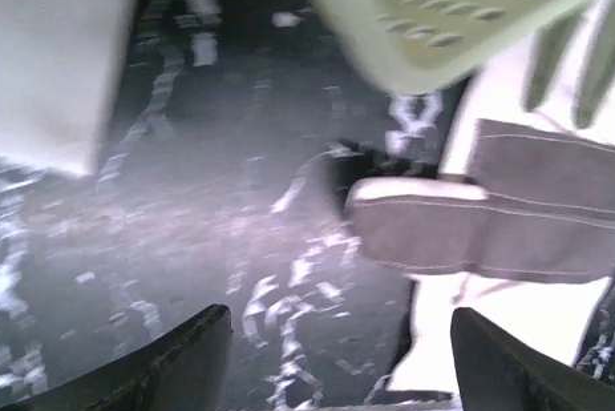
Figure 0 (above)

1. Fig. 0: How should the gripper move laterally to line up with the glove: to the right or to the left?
Right.
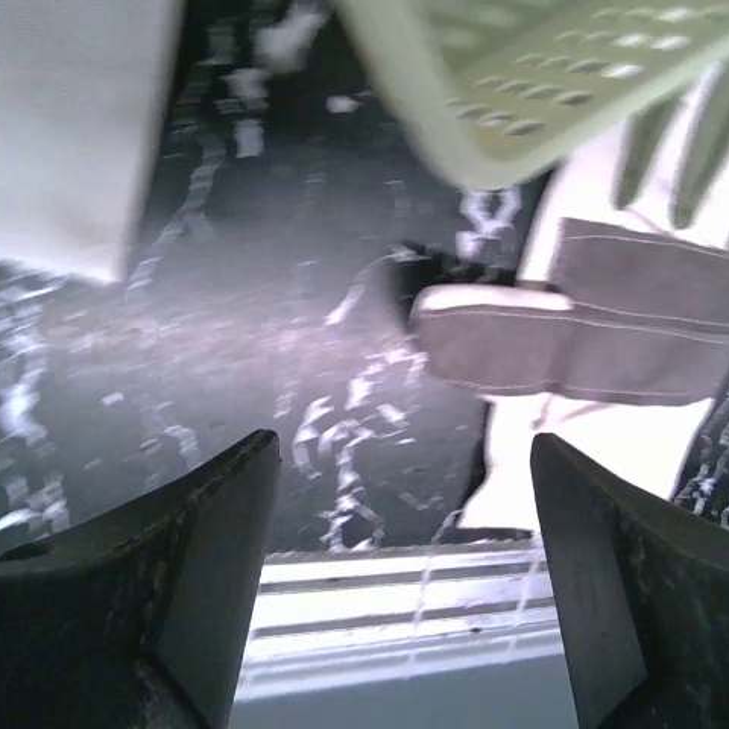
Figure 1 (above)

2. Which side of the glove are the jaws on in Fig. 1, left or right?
Left.
